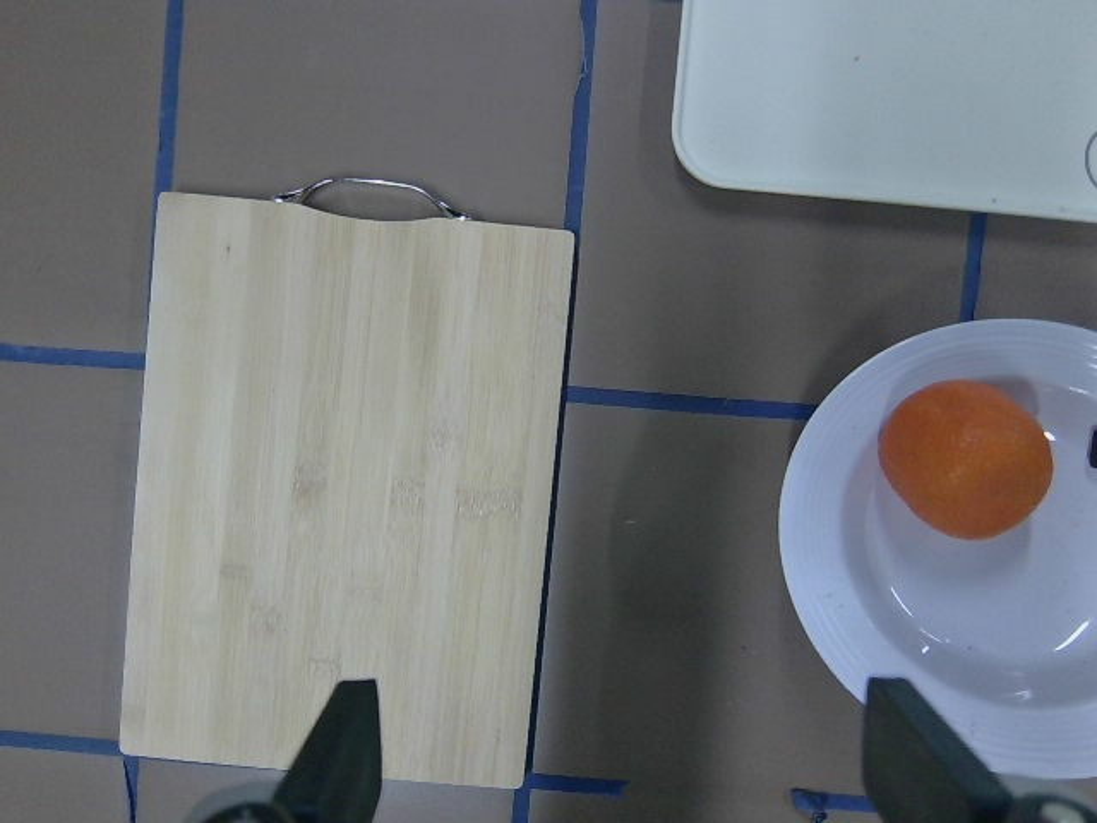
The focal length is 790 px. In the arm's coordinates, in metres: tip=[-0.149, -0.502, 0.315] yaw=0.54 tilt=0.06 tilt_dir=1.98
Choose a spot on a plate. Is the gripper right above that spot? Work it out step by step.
Plate: at (984, 621)
Where the gripper would land: (570, 485)
Offset right in the image ≈ 0.255 m
Offset up in the image ≈ -0.086 m
Image right, in the arm's axes = (cos(yaw), sin(yaw)) = (cos(0.54), sin(0.54)) = (0.858, 0.514)
Image up, in the arm's axes = (-sin(yaw), cos(yaw)) = (-0.514, 0.858)
Move = offset right × image right + offset up × image up = 0.255 × (0.858, 0.514) + (-0.086) × (-0.514, 0.858) = (0.263, 0.057) m
Target = tip + move = (-0.149, -0.502) + (0.263, 0.057) = (0.114, -0.445) m
Length of the move = √(0.263² + 0.057²) = 0.269 m
Lined up (within 0.02 m)? 0.269 ≥ 0.02, so no
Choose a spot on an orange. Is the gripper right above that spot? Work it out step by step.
Orange: at (965, 455)
Where the gripper would land: (570, 485)
Offset right in the image ≈ 0.209 m
Offset up in the image ≈ 0.023 m
Image right, in the arm's axes = (cos(yaw), sin(yaw)) = (cos(0.54), sin(0.54)) = (0.858, 0.514)
Image up, in the arm's axes = (-sin(yaw), cos(yaw)) = (-0.514, 0.858)
Move = offset right × image right + offset up × image up = 0.209 × (0.858, 0.514) + 0.023 × (-0.514, 0.858) = (0.167, 0.127) m
Target = tip + move = (-0.149, -0.502) + (0.167, 0.127) = (0.018, -0.375) m
Length of the move = √(0.167² + 0.127²) = 0.210 m
Lined up (within 0.02 m)? 0.210 ≥ 0.02, so no
